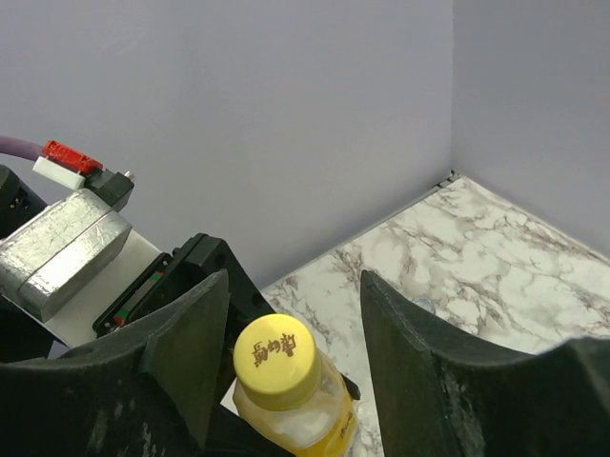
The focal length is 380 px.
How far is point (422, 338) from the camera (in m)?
0.079
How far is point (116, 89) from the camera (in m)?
0.489
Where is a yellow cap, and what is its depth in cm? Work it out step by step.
Location: (276, 357)
Endpoints: (237, 376), (316, 349)
Size in pixels = sqrt((316 - 237)**2 + (376 - 349)**2) = 83 px
Actual size ~ 2.6 cm
Depth = focal length * actual size / size in pixels = 380 * 2.6 / 83 = 11.9 cm
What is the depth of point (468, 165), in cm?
85.9
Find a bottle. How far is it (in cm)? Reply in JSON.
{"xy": [291, 394], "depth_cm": 11.7}
